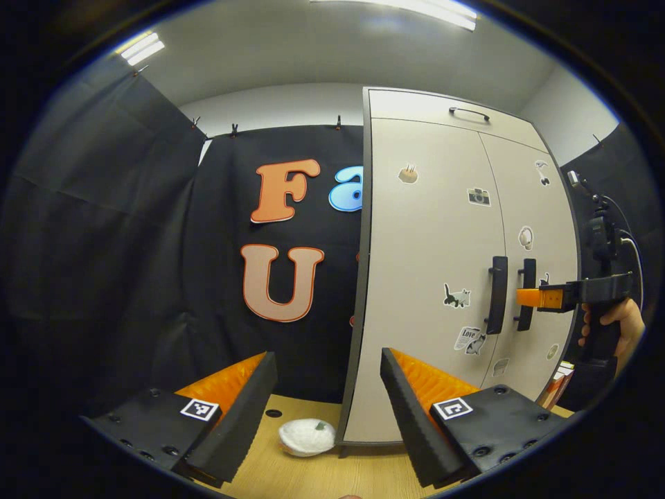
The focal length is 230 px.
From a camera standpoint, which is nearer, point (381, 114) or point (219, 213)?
point (381, 114)

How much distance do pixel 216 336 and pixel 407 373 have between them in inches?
36.17

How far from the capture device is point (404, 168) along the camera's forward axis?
381 millimetres

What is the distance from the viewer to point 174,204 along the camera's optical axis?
0.759m

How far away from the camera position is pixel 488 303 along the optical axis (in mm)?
306

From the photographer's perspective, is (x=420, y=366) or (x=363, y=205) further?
(x=363, y=205)

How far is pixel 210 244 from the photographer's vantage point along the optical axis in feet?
2.675

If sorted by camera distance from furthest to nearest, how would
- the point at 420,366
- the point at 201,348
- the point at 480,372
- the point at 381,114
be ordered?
the point at 201,348
the point at 381,114
the point at 480,372
the point at 420,366

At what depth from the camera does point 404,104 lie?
42.6 cm

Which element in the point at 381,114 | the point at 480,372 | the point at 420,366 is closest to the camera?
the point at 420,366

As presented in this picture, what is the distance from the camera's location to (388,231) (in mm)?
361

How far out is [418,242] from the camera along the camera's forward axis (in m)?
0.348

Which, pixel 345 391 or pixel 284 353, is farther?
pixel 284 353

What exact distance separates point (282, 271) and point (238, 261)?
0.192m

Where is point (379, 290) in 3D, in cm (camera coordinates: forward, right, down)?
(34.5, 7.7, 7.5)

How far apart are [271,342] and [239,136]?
1.110m

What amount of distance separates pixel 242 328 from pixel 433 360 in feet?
2.460

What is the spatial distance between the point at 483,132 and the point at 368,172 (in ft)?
1.140

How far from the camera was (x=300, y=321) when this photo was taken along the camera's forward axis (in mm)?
779

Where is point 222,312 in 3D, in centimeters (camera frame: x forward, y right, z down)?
(80.6, -45.8, 29.5)

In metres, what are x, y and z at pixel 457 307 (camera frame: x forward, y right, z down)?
(0.316, 0.209, 0.108)

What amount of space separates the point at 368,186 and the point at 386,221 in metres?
0.082

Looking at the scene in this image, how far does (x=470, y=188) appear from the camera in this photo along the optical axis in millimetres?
352
